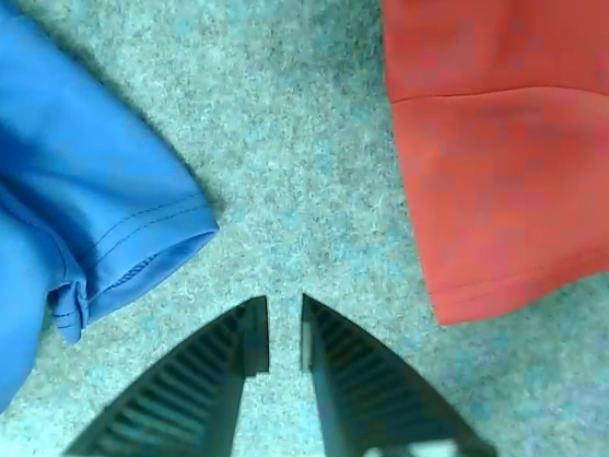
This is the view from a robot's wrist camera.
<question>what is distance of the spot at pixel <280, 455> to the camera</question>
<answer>24.5cm.</answer>
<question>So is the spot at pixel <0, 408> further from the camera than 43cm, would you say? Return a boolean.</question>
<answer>False</answer>
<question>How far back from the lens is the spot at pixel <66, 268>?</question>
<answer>17.8cm.</answer>
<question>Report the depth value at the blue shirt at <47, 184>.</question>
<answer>18.6cm.</answer>
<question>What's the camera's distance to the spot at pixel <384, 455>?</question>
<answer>7.7cm.</answer>
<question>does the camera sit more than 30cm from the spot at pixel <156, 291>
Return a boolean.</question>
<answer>False</answer>
